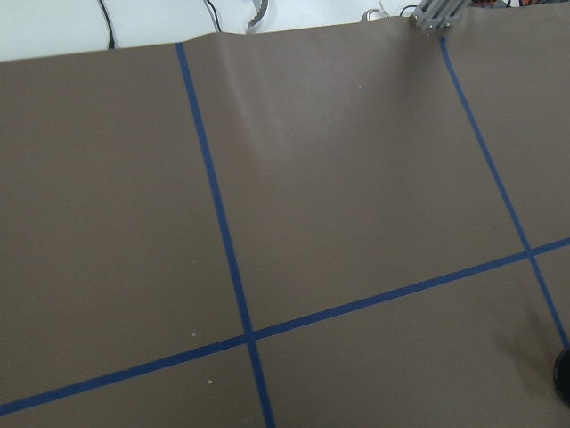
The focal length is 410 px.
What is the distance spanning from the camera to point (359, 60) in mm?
614

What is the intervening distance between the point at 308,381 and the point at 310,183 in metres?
0.241

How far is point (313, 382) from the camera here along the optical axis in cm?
47.0

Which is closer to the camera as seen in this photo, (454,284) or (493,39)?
(454,284)

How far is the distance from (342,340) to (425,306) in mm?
118

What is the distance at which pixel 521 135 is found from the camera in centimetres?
63.2

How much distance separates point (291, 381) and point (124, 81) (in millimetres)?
423

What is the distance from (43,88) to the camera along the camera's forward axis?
508 millimetres

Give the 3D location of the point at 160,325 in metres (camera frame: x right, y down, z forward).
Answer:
(-0.137, 0.121, 0.456)

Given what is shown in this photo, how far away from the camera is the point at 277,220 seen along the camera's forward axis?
0.517 metres

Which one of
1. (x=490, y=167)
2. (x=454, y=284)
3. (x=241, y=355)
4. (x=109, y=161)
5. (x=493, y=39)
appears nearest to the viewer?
(x=241, y=355)

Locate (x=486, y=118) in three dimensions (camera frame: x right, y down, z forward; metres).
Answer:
(0.307, -0.148, 0.628)

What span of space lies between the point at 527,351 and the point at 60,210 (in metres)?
0.600

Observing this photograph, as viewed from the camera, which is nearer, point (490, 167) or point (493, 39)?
point (490, 167)

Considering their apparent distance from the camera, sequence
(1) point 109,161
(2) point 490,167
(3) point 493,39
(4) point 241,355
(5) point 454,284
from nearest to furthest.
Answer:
(4) point 241,355, (1) point 109,161, (5) point 454,284, (2) point 490,167, (3) point 493,39

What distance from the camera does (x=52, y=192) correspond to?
18.68 inches

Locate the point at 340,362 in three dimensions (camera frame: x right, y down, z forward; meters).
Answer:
(0.065, 0.171, 0.482)

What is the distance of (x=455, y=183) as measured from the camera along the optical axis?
584mm

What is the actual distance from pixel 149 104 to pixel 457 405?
531mm

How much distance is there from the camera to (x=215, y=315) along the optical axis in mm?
470

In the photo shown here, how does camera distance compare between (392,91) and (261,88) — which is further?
(392,91)

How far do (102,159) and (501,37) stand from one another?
2.131 ft

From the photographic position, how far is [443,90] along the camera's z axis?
0.627 m
